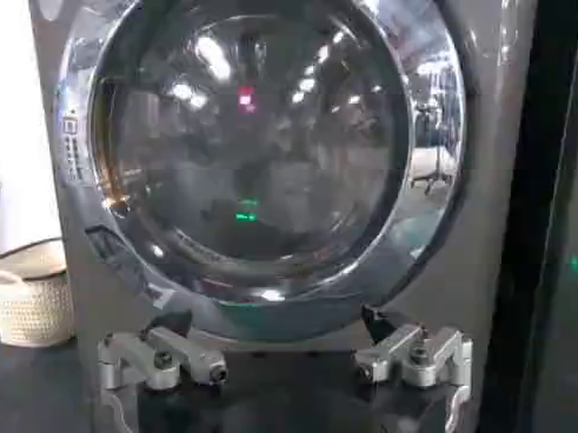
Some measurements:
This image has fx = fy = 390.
[request] The spot at pixel (131, 291) — depth? Tell me briefly.
[reply] The estimated depth of the spot at pixel (131, 291) from the camera is 58.2cm.
[request] Judging from the image, how far is the spot at pixel (119, 139) from the spot at pixel (239, 92)? Tell me briefly.
[reply] The straight-line distance between the spot at pixel (119, 139) and the spot at pixel (239, 92) is 19.5cm.
[request] How far away does the spot at pixel (542, 186) sit from the point where this was shot? Tell me briefly.
[reply] The spot at pixel (542, 186) lies at roughly 50.1cm from the camera.
[request] What's the depth to the spot at pixel (119, 139)? Tell me briefly.
[reply] The spot at pixel (119, 139) sits 56.8cm from the camera.
